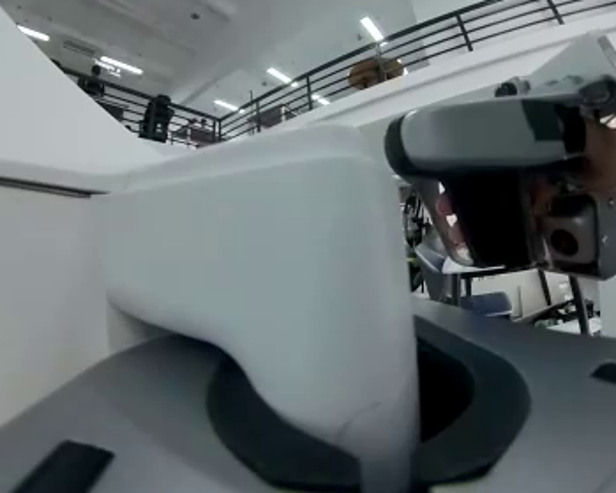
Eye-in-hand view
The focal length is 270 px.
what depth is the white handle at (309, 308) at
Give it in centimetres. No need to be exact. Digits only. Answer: 7
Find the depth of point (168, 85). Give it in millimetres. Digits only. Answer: 5545
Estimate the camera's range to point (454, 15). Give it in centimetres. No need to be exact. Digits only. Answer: 226
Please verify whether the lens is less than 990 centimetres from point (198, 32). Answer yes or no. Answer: Yes.
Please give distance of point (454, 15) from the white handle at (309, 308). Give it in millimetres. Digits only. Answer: 4150
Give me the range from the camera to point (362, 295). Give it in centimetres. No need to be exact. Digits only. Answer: 7
